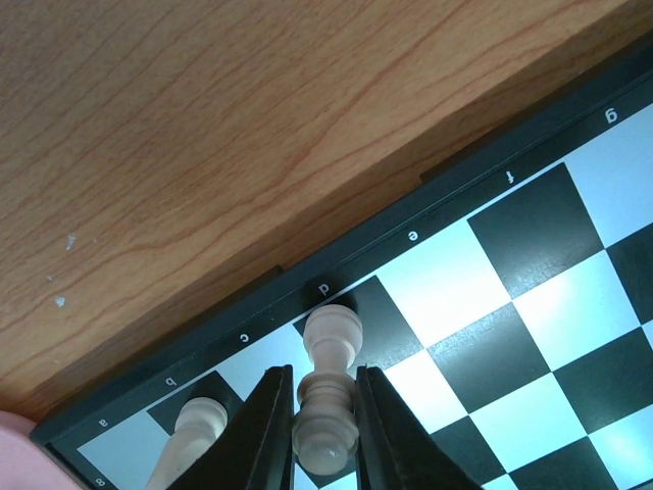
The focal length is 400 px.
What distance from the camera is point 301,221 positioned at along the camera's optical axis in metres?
0.137

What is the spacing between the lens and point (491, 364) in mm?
133

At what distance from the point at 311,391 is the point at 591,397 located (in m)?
0.108

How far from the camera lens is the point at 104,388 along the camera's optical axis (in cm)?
14.0

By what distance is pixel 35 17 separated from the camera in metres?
0.119

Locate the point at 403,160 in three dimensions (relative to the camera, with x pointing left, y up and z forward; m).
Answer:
(-0.026, 0.028, 0.130)

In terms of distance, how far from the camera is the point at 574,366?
0.437 feet

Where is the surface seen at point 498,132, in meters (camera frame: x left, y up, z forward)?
(-0.053, 0.035, 0.119)

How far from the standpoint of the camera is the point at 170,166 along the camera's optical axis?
13.2cm

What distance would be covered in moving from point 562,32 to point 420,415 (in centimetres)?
13.1

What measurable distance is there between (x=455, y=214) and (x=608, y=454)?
0.361 ft

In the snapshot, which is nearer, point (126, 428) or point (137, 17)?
point (137, 17)

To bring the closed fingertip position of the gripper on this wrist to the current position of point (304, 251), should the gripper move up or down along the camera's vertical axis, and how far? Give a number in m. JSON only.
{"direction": "up", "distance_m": 0.033}

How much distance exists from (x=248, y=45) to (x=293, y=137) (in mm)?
30

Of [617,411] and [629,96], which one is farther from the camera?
[617,411]

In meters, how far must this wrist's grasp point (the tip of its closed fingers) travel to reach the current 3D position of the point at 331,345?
0.017

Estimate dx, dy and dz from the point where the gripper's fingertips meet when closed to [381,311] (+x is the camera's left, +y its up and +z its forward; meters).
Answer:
(-0.018, 0.014, 0.033)

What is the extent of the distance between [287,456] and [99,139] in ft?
0.373

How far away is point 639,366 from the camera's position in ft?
0.437

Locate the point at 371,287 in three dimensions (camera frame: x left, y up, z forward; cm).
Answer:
(-1.5, -1.3, 12.5)

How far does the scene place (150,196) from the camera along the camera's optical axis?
135 millimetres

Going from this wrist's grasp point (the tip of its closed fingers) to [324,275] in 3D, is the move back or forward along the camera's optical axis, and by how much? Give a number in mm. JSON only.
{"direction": "forward", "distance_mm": 29}

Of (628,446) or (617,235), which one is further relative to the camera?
(628,446)

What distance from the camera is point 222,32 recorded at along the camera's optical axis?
0.392 ft

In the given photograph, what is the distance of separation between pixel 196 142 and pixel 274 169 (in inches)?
1.05
